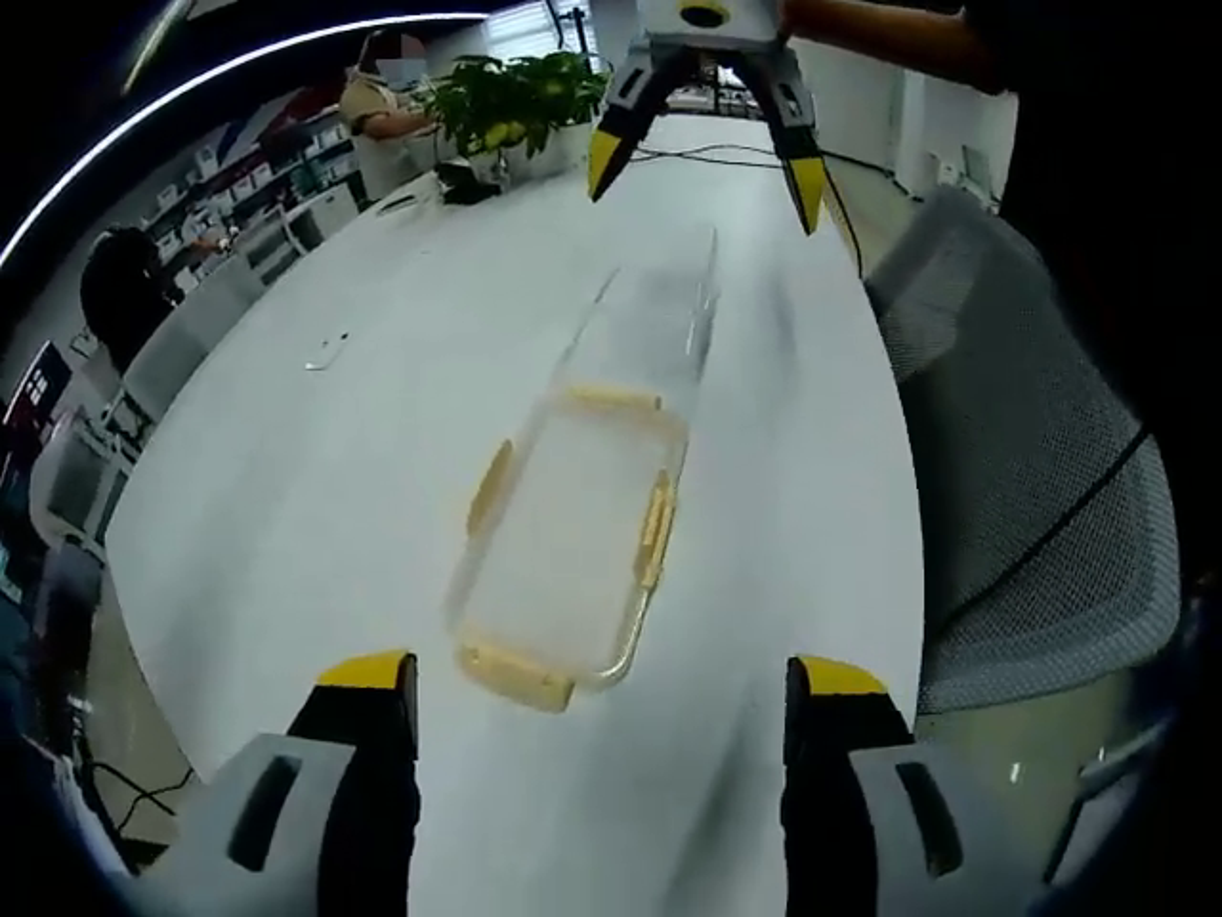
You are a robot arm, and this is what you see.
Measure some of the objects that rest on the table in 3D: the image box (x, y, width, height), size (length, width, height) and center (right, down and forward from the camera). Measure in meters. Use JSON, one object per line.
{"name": "clear plastic container", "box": [445, 231, 271, 482], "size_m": [0.459, 0.118, 0.029], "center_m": [0.011, -0.069, 0.290]}

